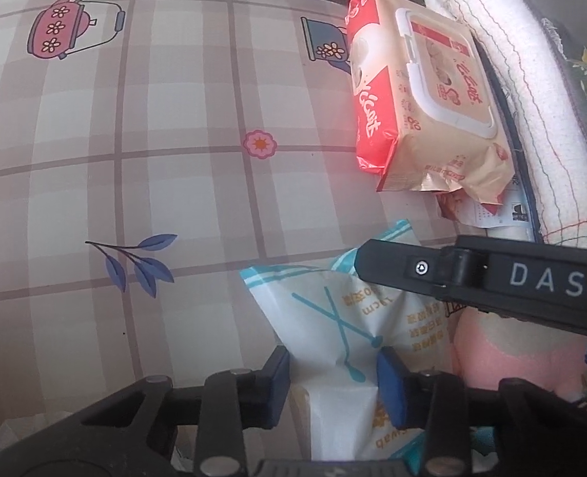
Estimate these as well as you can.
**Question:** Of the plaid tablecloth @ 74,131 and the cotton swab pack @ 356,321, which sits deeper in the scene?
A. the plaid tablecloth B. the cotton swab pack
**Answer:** A. the plaid tablecloth

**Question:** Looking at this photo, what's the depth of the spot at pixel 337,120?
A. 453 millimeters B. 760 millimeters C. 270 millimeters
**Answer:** C. 270 millimeters

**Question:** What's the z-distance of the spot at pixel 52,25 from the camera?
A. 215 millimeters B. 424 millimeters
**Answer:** A. 215 millimeters

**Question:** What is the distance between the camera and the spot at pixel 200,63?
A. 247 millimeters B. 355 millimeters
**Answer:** A. 247 millimeters

